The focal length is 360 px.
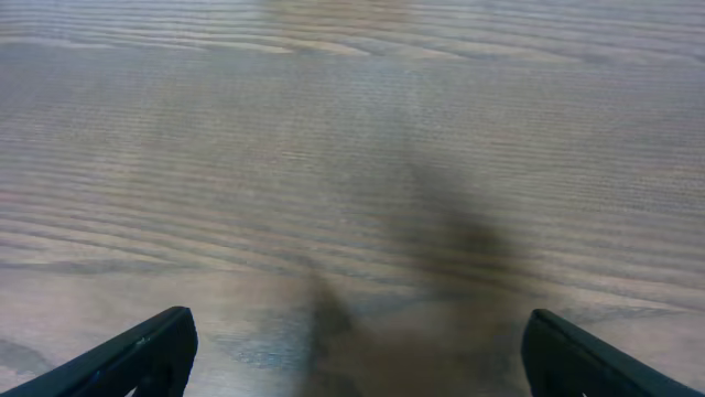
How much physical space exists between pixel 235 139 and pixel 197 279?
9.6 centimetres

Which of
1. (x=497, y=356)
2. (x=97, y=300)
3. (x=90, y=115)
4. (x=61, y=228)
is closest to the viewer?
(x=497, y=356)

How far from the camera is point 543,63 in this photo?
0.862ft

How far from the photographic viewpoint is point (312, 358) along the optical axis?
168 millimetres

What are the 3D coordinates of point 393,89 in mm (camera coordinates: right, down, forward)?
(27, -78, 256)

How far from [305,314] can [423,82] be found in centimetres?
17.9

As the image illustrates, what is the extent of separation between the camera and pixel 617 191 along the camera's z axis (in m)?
0.205

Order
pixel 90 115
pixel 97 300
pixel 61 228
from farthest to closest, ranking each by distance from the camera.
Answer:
pixel 90 115 → pixel 61 228 → pixel 97 300

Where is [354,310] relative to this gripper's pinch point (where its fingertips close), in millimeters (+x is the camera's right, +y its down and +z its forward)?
(0, 22, 83)

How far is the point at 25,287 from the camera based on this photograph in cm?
19.4

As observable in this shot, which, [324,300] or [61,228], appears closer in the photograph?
[324,300]

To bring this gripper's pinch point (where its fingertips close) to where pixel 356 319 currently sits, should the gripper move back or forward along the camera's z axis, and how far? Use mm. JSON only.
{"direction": "forward", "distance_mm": 81}

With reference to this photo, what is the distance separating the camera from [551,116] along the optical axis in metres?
0.236

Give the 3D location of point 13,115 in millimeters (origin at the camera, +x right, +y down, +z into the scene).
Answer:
(-254, -62, 263)

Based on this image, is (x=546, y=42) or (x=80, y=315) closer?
(x=80, y=315)

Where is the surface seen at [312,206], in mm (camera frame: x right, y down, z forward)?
(-25, 4, 210)

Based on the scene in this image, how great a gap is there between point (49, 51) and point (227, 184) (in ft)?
0.754

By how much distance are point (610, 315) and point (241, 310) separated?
181 millimetres

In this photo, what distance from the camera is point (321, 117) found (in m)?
0.246

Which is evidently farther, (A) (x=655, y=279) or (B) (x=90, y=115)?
(B) (x=90, y=115)

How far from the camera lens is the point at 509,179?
0.213 metres

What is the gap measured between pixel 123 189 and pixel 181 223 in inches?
1.99

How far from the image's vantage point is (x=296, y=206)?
21.1cm

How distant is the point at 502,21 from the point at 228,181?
0.249 metres

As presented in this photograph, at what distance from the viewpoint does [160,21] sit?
12.35 inches

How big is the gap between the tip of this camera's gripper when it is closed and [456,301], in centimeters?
9.9

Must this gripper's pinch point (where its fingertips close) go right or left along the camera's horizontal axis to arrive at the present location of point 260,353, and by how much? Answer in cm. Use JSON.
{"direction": "left", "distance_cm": 4.4}
